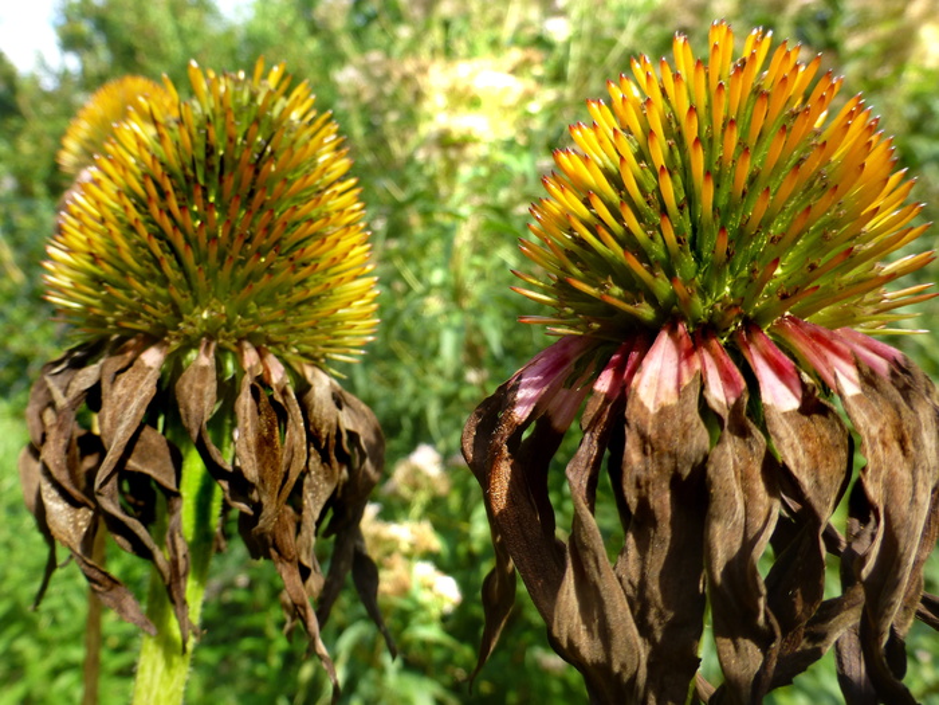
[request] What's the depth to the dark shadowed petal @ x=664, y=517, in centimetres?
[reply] 11.0 cm.
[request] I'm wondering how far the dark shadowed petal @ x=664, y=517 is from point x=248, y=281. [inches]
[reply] 2.7 in.
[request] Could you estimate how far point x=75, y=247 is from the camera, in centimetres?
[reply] 15.0 cm.
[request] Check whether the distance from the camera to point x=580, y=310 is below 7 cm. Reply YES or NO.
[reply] NO.
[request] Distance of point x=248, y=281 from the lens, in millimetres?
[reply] 148 mm.
